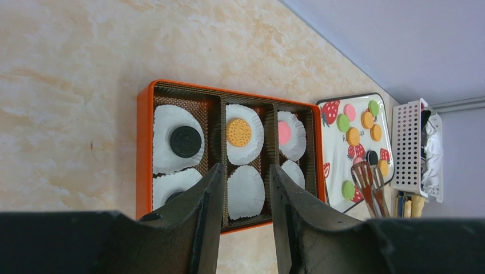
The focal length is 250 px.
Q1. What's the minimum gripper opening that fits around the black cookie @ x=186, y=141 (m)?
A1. 0.045 meters.

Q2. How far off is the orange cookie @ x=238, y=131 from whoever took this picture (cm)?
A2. 40.9 centimeters.

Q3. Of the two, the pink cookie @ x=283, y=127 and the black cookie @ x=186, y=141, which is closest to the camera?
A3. The black cookie.

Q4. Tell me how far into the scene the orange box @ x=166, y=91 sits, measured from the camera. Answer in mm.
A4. 328 millimeters.

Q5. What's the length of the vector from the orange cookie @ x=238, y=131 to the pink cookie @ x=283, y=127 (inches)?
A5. 4.3 inches.

